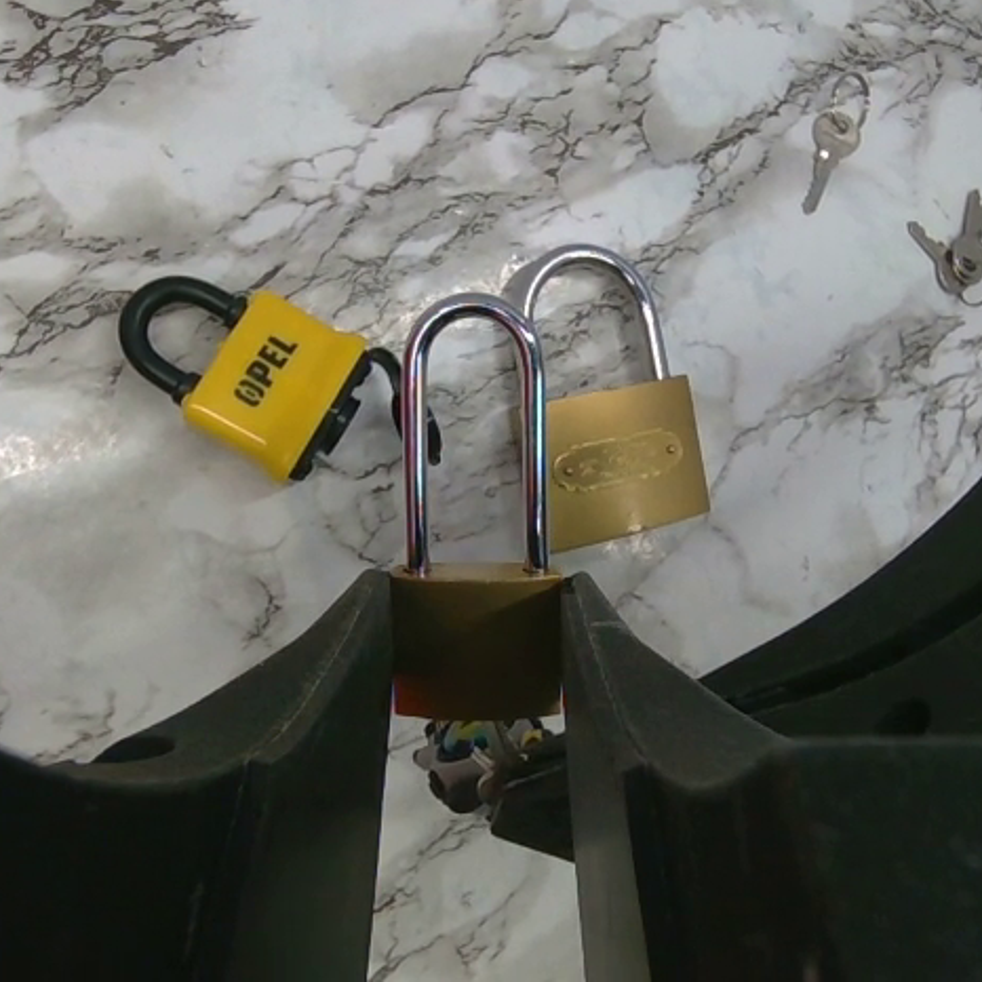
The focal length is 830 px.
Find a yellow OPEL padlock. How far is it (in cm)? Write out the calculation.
Location: (281, 382)
Endpoints: (130, 301), (348, 424)
Span in pixels = √((348 - 130)² + (424 - 301)²) = 250 px
Actual span ≈ 6.8 cm
Depth = focal length · actual span / span in pixels = 830 · 6.8 / 250 = 22.6 cm
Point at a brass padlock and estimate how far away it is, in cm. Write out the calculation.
Location: (477, 624)
Endpoints: (477, 296), (477, 717)
Span in pixels = 717 - 296 = 421 px
Actual span ≈ 7.2 cm
Depth = focal length · actual span / span in pixels = 830 · 7.2 / 421 = 14.2 cm
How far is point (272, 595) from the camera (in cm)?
25.4
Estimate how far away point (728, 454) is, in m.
0.315
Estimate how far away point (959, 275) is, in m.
0.359
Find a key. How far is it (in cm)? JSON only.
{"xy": [833, 127], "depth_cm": 33.2}
